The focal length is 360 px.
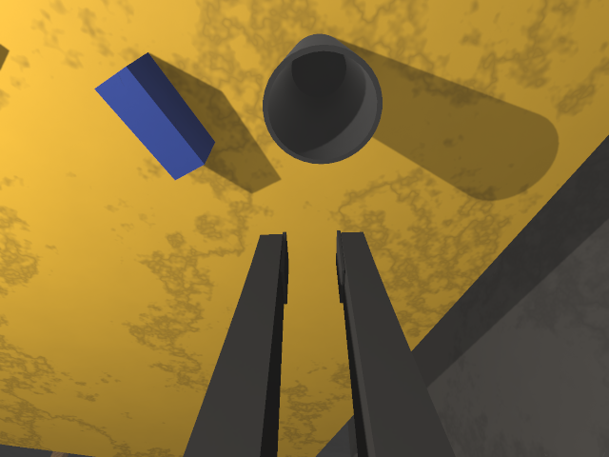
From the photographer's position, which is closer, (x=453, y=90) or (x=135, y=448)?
(x=453, y=90)

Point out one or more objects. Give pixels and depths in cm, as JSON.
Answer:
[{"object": "block", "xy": [158, 116], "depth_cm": 25.5}, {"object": "cup", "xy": [322, 101], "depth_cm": 27.7}]

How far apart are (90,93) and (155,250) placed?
6.55 inches

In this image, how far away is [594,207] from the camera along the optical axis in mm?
466

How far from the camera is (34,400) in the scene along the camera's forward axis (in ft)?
1.943

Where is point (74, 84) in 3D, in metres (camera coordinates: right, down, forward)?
(-0.180, -0.113, 0.282)

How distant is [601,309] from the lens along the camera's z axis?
0.423 metres

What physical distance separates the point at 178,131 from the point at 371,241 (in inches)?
8.49

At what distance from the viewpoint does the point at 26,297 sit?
43.6 centimetres

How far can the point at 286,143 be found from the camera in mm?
219

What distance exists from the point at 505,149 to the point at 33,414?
0.815m

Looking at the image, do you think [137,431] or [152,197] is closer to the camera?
[152,197]

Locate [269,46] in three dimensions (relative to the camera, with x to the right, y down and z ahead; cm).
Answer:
(-2.5, -13.4, 26.4)

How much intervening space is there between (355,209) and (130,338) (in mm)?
355

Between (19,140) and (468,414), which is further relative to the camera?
(468,414)

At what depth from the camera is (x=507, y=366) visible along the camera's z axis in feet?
1.737

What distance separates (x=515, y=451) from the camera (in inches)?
18.96

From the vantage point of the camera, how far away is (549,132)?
0.303 metres
